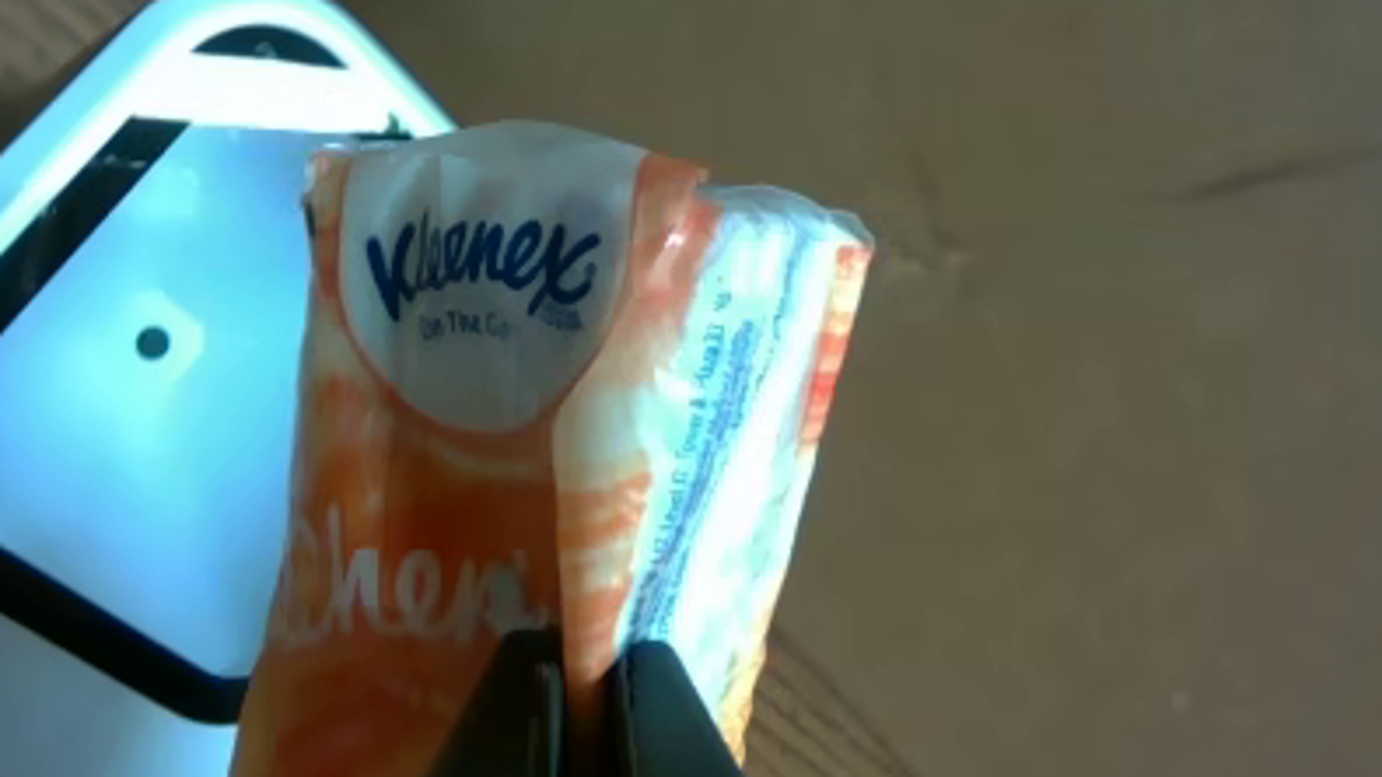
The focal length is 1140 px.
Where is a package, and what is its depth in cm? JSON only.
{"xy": [579, 306], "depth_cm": 9.0}
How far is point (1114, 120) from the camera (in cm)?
20.7
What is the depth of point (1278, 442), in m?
0.25
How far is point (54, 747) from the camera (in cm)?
14.9
